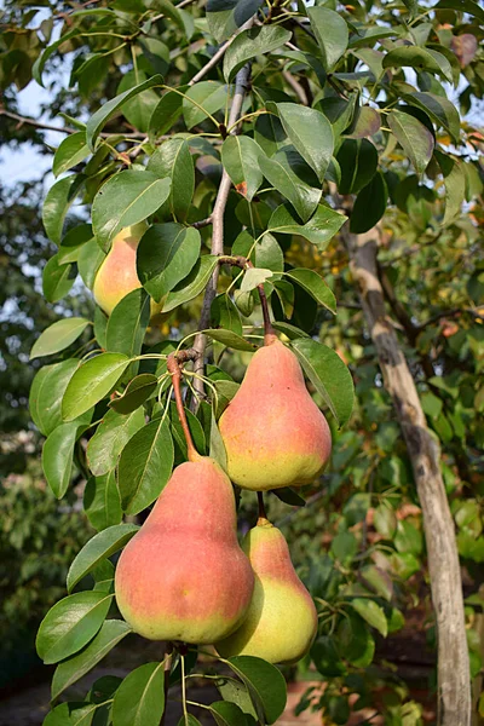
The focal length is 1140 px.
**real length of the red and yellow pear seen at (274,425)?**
Around 93 mm long.

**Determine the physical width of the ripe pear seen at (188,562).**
Around 75 mm across.

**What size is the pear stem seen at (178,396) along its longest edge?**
Best guess, 66 mm.

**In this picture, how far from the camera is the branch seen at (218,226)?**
Depth: 784 mm.

